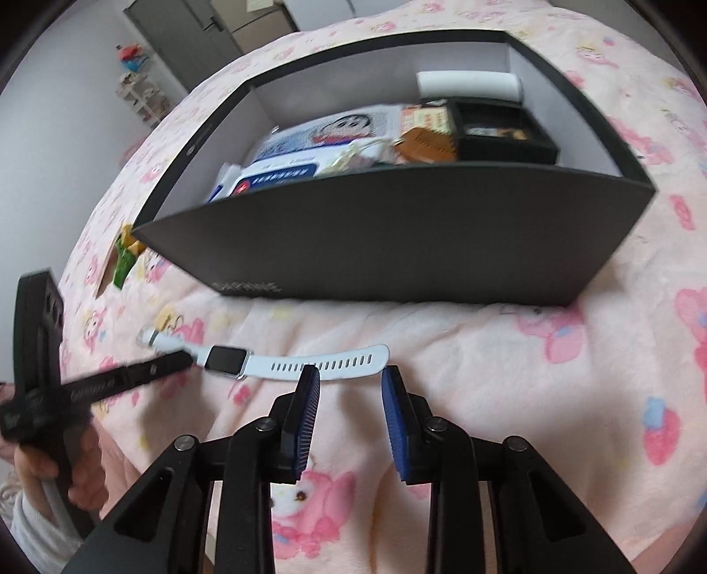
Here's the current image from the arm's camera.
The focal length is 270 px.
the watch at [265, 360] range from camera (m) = 0.18
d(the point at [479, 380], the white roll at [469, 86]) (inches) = 10
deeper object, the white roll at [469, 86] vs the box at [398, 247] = white roll
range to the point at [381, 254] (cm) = 13
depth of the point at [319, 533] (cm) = 11
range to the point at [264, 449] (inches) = 3
